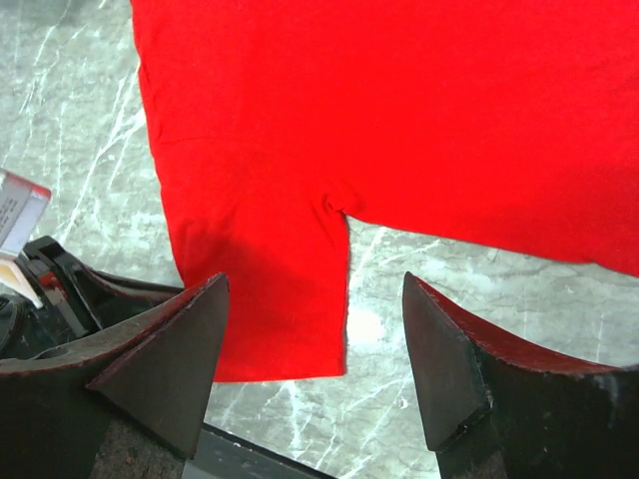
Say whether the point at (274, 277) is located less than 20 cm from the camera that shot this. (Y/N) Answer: N
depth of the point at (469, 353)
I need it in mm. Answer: Close to 78 mm.
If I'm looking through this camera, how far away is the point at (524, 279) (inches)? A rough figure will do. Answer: 10 in, roughly.
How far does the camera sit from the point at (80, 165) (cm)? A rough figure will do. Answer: Somewhere near 40 cm.
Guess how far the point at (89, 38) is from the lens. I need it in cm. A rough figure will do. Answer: 40 cm from the camera.
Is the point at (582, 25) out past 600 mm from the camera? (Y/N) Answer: N
